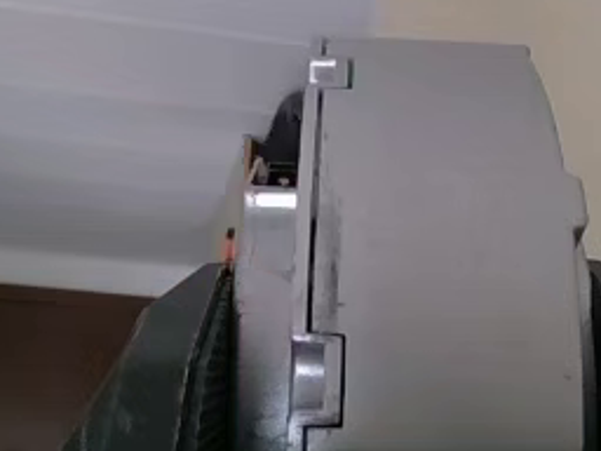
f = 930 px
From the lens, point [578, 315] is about 3.1 inches away.
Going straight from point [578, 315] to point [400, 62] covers 1.3 inches.
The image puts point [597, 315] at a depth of 3.3 inches.
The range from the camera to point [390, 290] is 3.2 inches.
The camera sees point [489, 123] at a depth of 3.6 inches.
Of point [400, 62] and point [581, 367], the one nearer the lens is point [581, 367].
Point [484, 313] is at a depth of 3.1 inches.
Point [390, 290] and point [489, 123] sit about 0.9 inches from each other.
